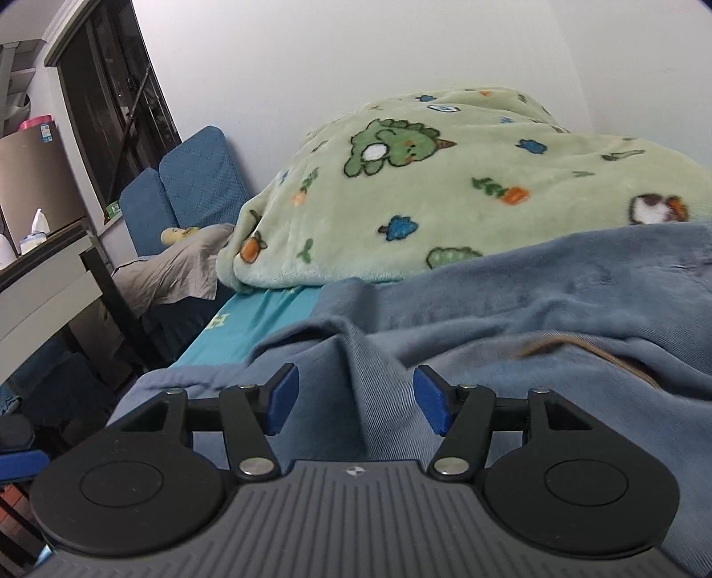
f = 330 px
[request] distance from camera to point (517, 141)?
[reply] 0.474 m from the camera.
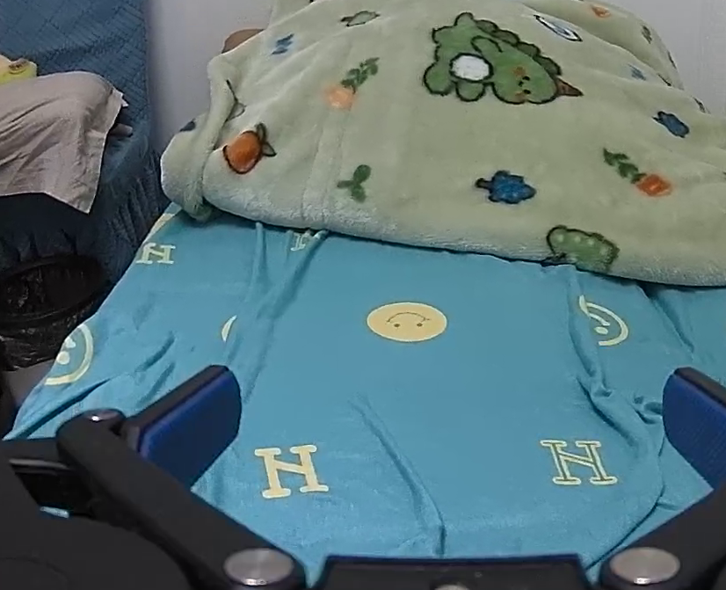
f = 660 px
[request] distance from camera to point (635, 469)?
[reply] 0.372 m from the camera.
